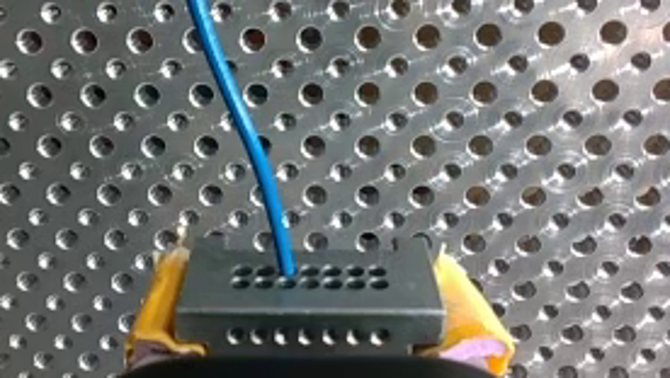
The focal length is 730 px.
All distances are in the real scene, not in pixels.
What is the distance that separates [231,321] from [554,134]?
0.18 m

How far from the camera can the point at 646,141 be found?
0.872 ft

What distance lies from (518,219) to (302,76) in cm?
9.7

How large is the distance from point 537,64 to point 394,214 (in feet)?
0.25

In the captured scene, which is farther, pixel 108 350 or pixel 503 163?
pixel 108 350

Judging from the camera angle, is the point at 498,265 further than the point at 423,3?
Yes

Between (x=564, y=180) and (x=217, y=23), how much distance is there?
136 millimetres

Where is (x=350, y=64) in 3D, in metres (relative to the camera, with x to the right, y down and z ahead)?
(0.005, -0.044, 0.255)

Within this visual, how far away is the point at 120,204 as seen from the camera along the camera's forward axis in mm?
281

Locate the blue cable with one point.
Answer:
(224, 83)

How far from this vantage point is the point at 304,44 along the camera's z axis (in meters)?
0.25

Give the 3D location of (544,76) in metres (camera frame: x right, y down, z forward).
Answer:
(0.072, -0.039, 0.254)

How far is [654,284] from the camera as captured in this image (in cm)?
28.6

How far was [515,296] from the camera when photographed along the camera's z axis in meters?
0.29

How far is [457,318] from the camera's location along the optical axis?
0.396ft

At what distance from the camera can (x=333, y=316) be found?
112 mm

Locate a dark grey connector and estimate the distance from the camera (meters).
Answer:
(304,294), 0.116 meters

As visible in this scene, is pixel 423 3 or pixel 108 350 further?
pixel 108 350

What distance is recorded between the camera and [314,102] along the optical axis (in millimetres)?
262
